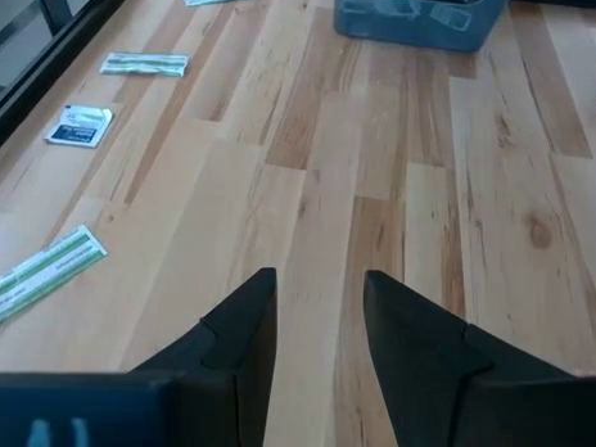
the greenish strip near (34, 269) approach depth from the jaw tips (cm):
17.8
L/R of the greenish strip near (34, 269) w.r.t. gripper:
left
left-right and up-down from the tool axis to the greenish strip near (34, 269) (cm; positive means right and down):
[-20.0, 8.3]
